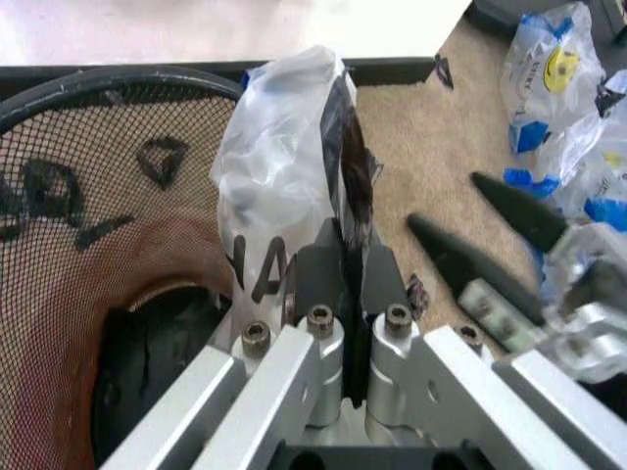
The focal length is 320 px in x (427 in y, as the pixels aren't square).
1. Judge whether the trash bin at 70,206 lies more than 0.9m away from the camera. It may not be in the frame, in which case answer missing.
nope
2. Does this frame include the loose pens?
nope
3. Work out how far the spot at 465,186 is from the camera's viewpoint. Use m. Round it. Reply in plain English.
It's 0.65m away.
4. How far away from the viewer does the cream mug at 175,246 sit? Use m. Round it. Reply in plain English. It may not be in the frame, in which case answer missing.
missing
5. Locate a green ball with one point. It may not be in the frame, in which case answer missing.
missing
